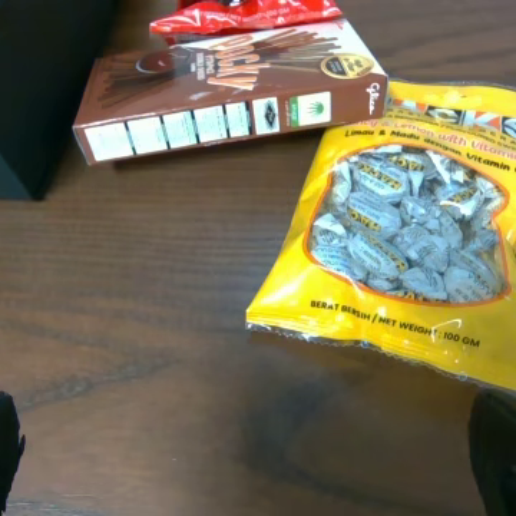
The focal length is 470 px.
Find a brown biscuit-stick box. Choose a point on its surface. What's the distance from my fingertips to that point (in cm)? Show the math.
Where the fingertips would meet: at (235, 426), depth ≈ 9.5 cm
Brown biscuit-stick box: at (228, 88), depth ≈ 21.8 cm
Ahead = object depth - fingertip depth = 21.8 - 9.5 = 12.3 cm
Right of the fingertips ≈ -0.3 cm
Down from the fingertips ≈ -11.4 cm
Distance = sqrt(ahead^2 + right^2 + down^2) = sqrt(12.3^2 + (-0.3)^2 + (-11.4)^2) = 16.8 cm
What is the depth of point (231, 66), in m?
0.233
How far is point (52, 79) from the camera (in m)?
0.243
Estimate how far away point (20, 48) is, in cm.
21.5
